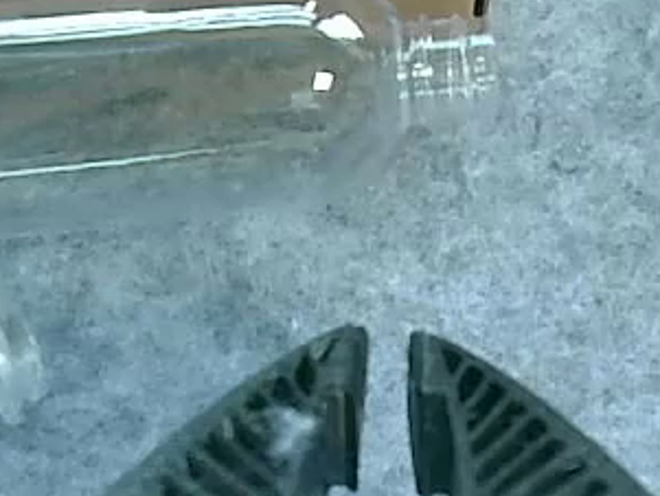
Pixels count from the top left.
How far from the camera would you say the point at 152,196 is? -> 17.9 centimetres.
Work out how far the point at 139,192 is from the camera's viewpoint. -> 17.8 centimetres.
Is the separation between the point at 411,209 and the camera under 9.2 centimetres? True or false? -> False.
